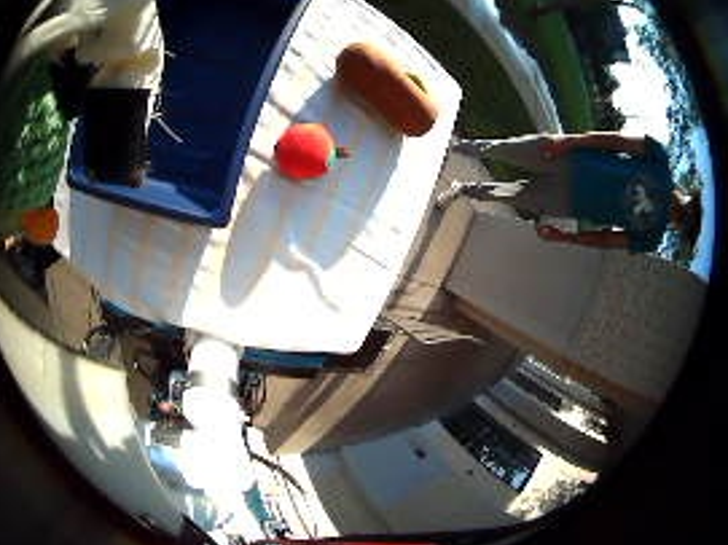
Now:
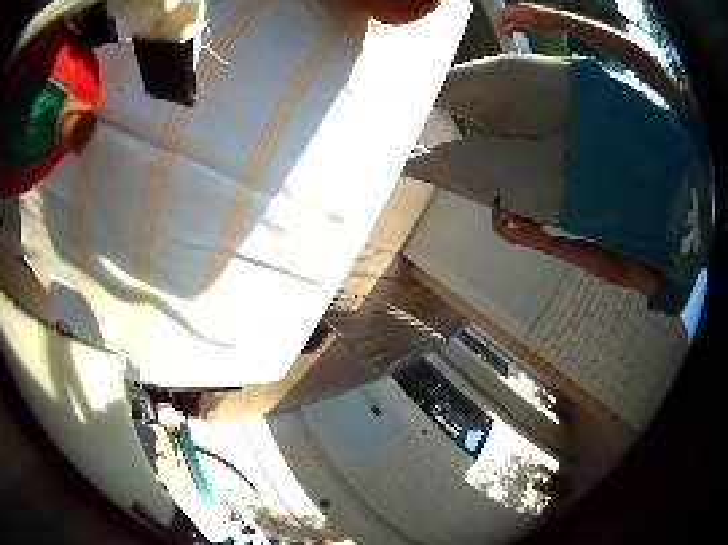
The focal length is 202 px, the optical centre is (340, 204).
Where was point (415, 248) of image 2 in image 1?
[456, 277]
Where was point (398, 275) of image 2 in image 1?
[443, 309]
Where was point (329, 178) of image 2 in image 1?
[391, 208]
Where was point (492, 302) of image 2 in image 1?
[533, 320]
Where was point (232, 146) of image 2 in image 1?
[354, 195]
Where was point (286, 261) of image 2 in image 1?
[372, 250]
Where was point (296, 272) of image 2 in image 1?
[377, 257]
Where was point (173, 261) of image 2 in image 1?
[324, 246]
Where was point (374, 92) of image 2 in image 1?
[408, 166]
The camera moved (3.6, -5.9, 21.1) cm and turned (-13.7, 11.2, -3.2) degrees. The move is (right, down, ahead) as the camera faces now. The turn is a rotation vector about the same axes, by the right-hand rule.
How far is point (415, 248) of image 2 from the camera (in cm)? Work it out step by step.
Same point in image 1: (456, 277)
Lens distortion: too large to triangulate
Depth by eye: about 158.5 cm
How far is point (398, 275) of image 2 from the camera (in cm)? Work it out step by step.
Same point in image 1: (443, 309)
Lens distortion: too large to triangulate
Depth by eye: about 178.0 cm
